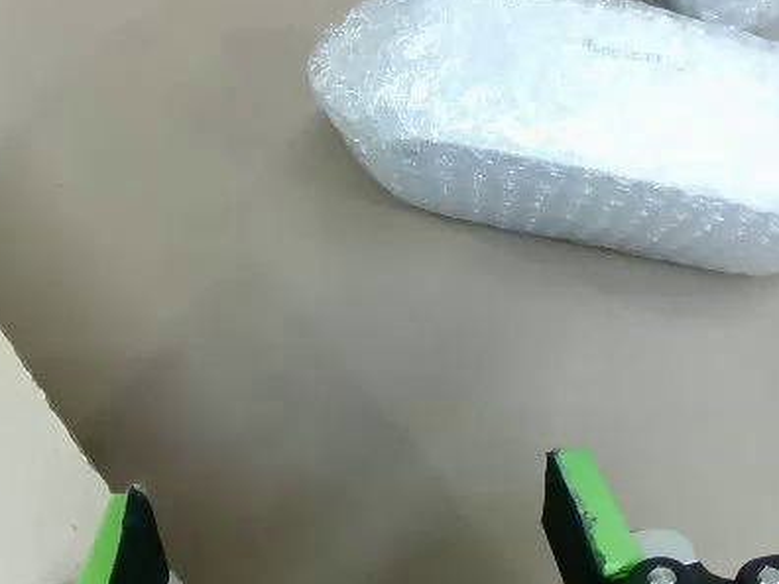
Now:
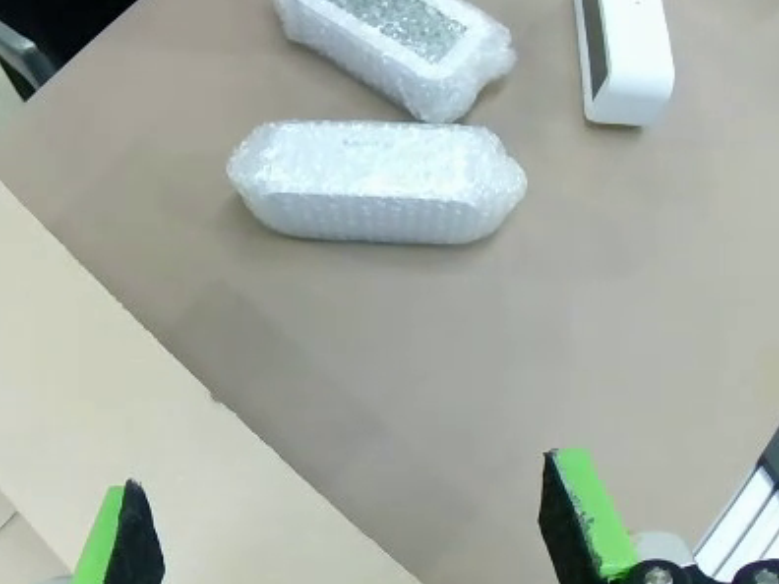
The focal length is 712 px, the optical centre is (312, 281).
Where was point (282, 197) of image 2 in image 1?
[431, 151]
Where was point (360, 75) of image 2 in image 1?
out of view
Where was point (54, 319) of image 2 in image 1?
out of view
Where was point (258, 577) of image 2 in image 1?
out of view
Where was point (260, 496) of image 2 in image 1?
out of view
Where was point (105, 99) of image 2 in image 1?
out of view
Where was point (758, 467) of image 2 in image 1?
out of view
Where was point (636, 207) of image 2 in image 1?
out of view
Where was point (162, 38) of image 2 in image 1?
out of view
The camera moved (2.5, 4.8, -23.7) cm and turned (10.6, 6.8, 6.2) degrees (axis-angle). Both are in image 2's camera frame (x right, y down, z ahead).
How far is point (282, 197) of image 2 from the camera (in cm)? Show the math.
Same point in image 1: (431, 151)
Lens distortion: small
Corrected for the turn = (431, 151) rotated by (-10.6, -6.8, -6.2) degrees = (337, 278)
Shift in y = 278 - 197 = 81 px
Pixels from centre = 278 - 281 = -3 px
Depth = (focal length * move down - pixels from centre * move ahead) / shift = (712 * 4.8 - (-3) * (-23.7)) / 81 = (3417.6 - 71.1) / 81 = 3346.5 / 81 = 41.3 cm
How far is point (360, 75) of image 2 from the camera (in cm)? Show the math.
Same point in image 1: out of view, so can't triangulate
Depth by eye ~ 50.5 cm
